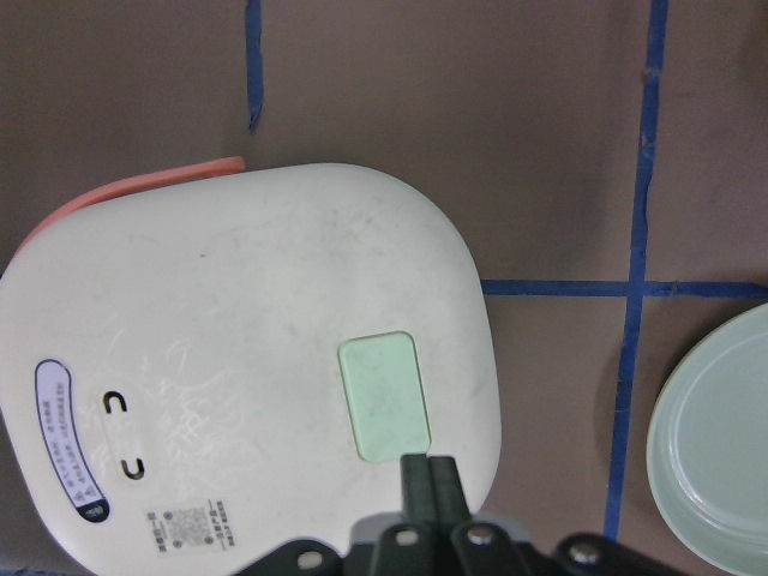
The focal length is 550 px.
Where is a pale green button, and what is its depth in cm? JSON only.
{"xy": [379, 365], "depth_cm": 18.5}
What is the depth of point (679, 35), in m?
0.327
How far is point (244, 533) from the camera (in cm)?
19.9
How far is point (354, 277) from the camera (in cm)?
18.2
